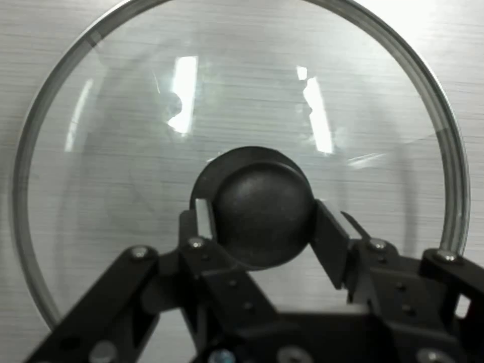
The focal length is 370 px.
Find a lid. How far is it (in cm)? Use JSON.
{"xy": [189, 79], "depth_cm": 25.1}
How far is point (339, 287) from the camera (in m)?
0.14
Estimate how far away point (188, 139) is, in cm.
25.5
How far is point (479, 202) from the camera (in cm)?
27.4
